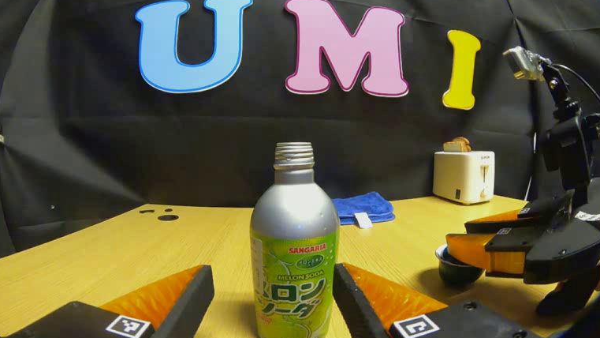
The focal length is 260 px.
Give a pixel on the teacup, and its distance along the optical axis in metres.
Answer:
(454, 266), 0.223 metres

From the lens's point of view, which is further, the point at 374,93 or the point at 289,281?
the point at 374,93

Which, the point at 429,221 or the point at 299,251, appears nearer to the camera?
the point at 299,251

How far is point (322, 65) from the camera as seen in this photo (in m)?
0.591

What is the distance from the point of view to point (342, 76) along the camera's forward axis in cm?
60.5

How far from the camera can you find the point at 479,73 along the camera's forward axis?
671 mm

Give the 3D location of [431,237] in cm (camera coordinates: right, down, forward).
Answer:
(25.6, 15.1, 42.4)

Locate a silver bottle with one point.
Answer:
(294, 258)

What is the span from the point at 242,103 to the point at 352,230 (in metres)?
0.424

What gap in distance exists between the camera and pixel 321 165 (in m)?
0.673

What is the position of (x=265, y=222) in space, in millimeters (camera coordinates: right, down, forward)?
(-21, 38, 154)

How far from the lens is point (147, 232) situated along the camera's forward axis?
1.464 ft

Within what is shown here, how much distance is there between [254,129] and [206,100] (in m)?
0.149

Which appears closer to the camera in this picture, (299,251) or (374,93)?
(299,251)

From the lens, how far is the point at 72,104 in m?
0.481

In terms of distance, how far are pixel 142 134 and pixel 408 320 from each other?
68.9cm

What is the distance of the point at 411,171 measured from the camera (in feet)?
2.403

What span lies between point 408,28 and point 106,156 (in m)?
0.983

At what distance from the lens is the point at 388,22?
0.580 meters
